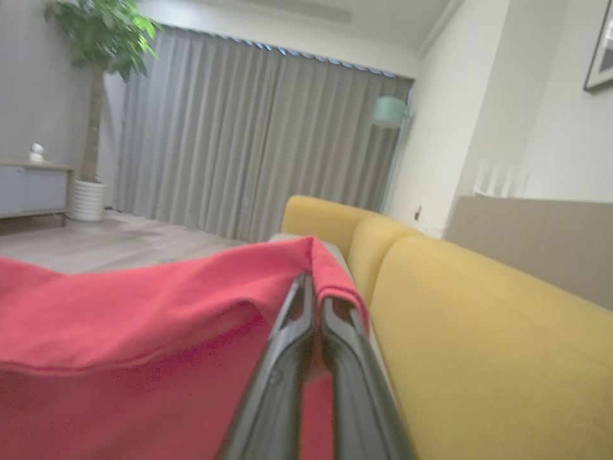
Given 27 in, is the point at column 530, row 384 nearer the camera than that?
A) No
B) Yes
B) Yes
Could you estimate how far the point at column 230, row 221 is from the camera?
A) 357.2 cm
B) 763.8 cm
A) 357.2 cm
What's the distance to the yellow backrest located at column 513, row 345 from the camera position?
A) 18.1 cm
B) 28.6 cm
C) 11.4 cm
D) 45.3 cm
D) 45.3 cm
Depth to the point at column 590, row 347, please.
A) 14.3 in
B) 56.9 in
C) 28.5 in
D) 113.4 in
A) 14.3 in
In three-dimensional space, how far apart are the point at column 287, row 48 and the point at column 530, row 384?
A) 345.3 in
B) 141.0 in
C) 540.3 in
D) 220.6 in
B) 141.0 in
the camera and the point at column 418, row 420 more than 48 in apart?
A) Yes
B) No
B) No
